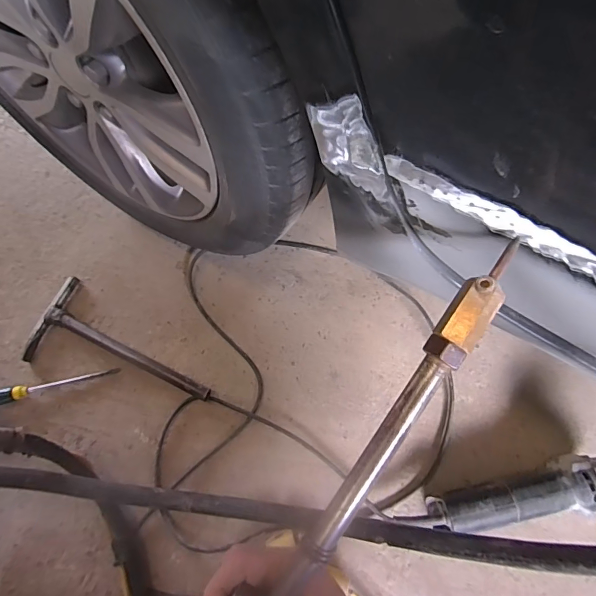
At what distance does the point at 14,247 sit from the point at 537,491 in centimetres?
94.7

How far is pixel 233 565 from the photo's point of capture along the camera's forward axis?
9.54 inches

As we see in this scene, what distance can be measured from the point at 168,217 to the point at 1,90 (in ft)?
1.05

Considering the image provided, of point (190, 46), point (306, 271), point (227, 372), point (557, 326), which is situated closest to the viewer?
point (190, 46)

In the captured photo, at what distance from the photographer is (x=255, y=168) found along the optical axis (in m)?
0.37

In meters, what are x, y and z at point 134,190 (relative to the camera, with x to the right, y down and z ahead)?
(-0.270, -0.177, 0.646)

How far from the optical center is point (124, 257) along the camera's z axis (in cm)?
72.3

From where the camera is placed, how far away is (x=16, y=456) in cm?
59.6

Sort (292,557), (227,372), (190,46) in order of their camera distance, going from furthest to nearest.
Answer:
(227,372) > (190,46) > (292,557)

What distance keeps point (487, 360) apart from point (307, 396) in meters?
0.30

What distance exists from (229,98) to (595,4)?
58.4 cm

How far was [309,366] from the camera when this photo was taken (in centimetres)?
65.1

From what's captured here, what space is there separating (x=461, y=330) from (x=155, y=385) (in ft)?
1.75

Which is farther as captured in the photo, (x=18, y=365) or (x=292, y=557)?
(x=18, y=365)

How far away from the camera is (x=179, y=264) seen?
714 mm

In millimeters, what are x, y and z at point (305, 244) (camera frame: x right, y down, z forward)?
(14, -100, 740)

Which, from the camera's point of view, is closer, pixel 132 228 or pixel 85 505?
pixel 85 505

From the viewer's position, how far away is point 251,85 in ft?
1.00

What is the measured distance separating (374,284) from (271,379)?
246 millimetres

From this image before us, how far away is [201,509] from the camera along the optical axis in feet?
1.29

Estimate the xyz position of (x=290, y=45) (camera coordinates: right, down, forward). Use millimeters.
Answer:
(-5, -185, 289)

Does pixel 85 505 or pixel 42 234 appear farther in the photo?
pixel 42 234

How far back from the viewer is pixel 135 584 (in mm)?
536
